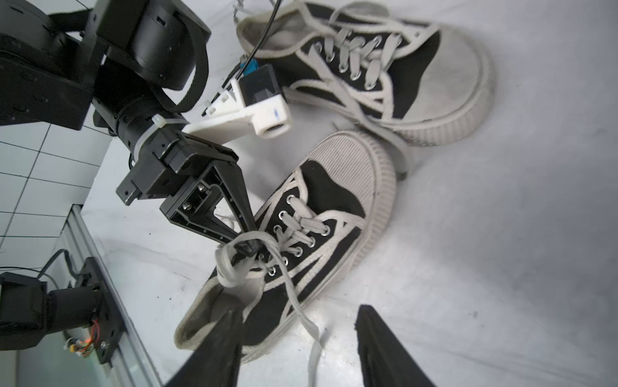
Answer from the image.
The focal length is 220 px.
Find the distance between the spot at pixel [305, 289] and the camera.
17.5 centimeters.
So how far is the spot at pixel [521, 337] from the spot at pixel [305, 289]?
14.8 centimeters.
Which is nearest the camera out of the spot at pixel [250, 117] and the spot at pixel [51, 203]?
The spot at pixel [250, 117].
